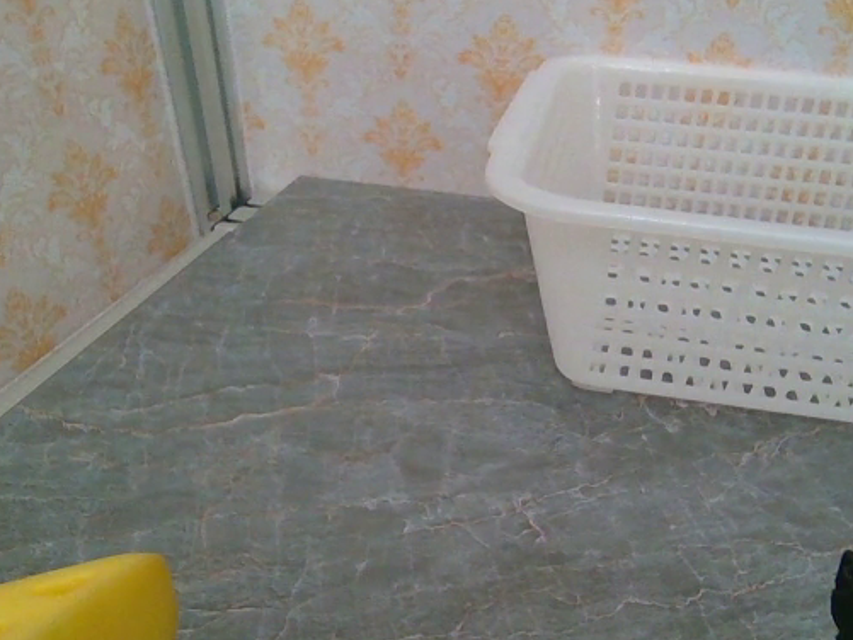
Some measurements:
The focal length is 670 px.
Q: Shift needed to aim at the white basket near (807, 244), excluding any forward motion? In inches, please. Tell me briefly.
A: 3.9 in right and 0.3 in up.
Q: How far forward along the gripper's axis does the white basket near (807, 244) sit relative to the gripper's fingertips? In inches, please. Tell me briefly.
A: Around 5.4 in to go.
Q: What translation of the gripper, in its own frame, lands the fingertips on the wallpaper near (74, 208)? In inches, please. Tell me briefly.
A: Shift 10.1 in left, 1.2 in down and 12.6 in forward.
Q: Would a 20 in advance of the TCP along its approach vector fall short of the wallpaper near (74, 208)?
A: no
